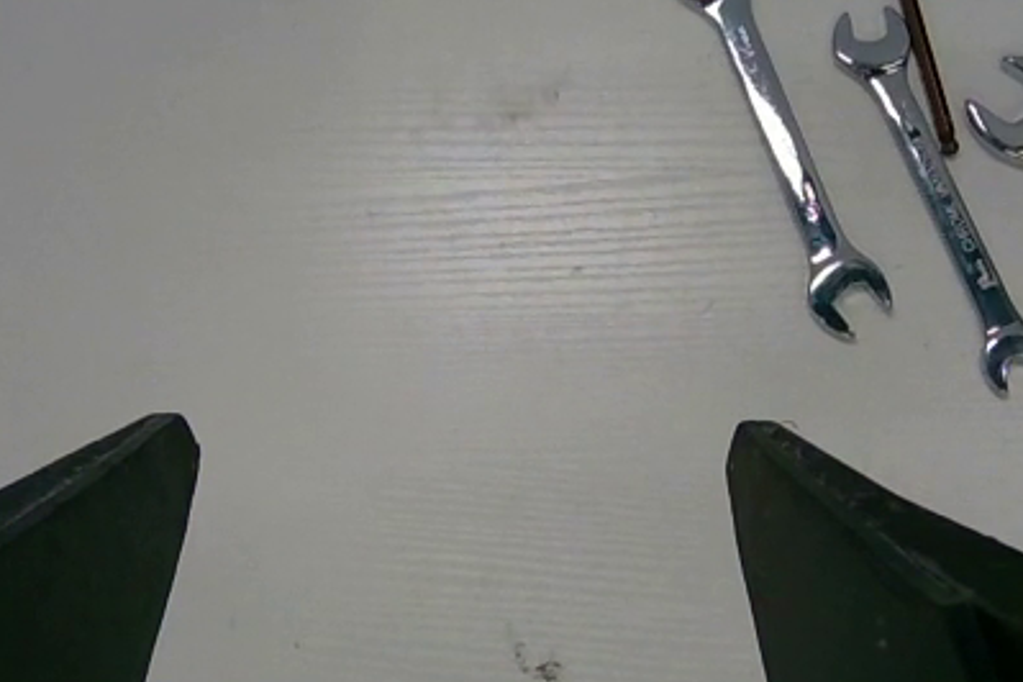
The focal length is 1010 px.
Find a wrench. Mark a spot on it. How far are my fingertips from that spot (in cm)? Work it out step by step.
Where the fingertips would meet: pixel (458, 440), depth: about 14.9 cm
Wrench: pixel (878, 65), depth: about 32.5 cm
Forward = object depth - fingertip depth = 32.5 - 14.9 = 17.6 cm
Right of the fingertips: about 13.0 cm
Down from the fingertips: about -10.2 cm
Distance = sqrt(forward^2 + right^2 + down^2) = sqrt(17.6^2 + 13.0^2 + (-10.2)^2) = 24.1 cm
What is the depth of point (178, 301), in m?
0.363
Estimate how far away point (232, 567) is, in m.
0.341
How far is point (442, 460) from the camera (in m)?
0.333
